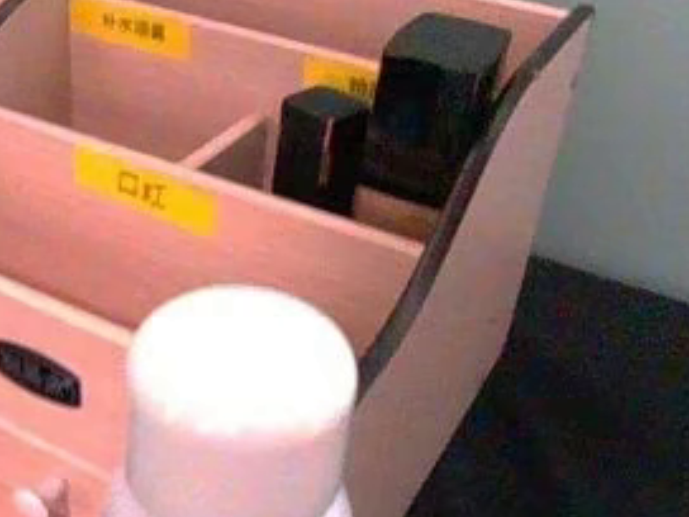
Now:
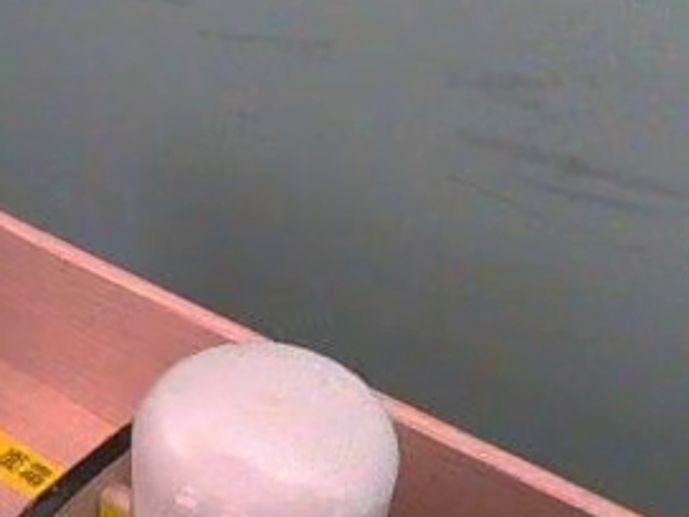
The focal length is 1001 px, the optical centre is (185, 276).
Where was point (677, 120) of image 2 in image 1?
out of view
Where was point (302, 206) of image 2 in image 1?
out of view
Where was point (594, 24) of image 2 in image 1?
out of view
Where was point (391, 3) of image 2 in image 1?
out of view
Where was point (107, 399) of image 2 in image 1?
hidden
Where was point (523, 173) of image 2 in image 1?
out of view
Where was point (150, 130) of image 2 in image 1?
out of view
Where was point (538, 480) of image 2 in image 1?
out of view
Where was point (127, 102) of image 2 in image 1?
out of view
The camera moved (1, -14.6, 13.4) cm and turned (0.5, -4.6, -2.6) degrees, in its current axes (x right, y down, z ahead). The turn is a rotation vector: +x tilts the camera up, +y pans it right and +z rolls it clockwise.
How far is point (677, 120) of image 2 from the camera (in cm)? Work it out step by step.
Match in image 1: out of view, so can't triangulate
Depth by eye: about 25.6 cm
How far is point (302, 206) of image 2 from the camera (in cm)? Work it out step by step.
Match in image 1: out of view, so can't triangulate
Depth by eye: about 34.3 cm
